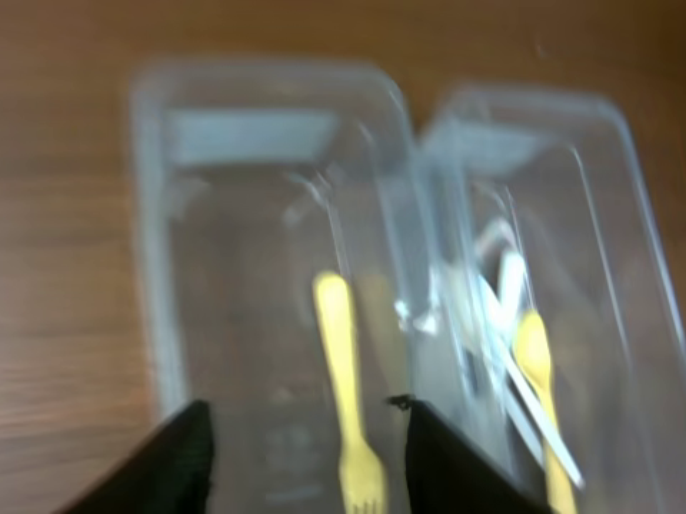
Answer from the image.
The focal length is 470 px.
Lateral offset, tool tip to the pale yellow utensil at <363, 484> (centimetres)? 3.1 cm to the right
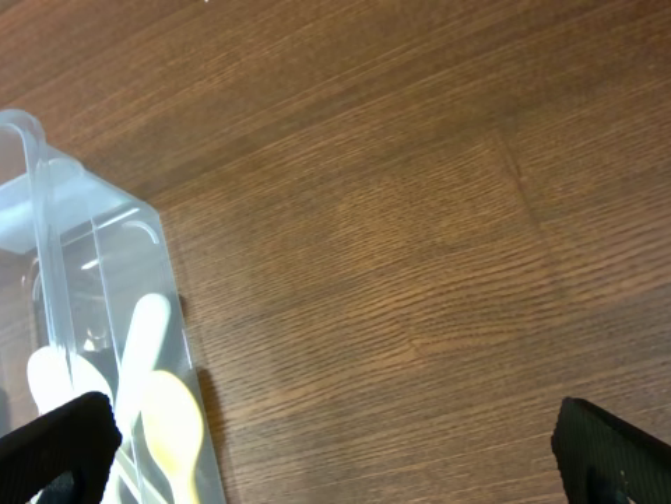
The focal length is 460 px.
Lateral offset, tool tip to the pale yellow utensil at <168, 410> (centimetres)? 8.7 cm to the left
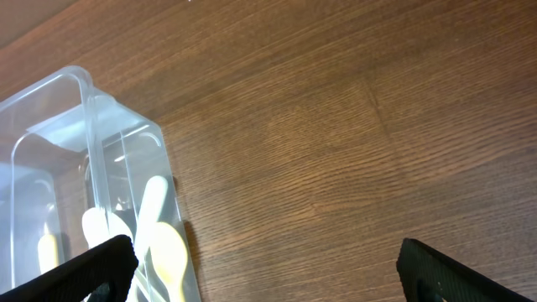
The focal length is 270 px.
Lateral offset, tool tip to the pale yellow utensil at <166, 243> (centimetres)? 8.7 cm to the left
